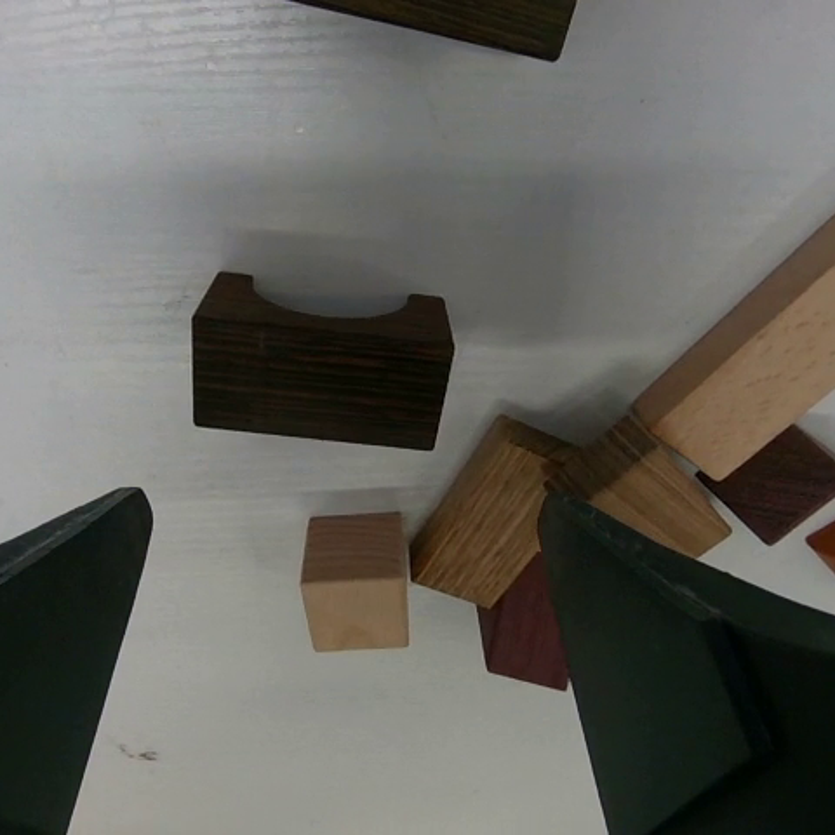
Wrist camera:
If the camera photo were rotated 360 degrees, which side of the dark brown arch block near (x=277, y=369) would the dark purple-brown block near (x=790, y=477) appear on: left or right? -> Right
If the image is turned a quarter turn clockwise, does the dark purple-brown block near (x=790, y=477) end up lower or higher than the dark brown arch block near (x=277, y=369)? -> Lower
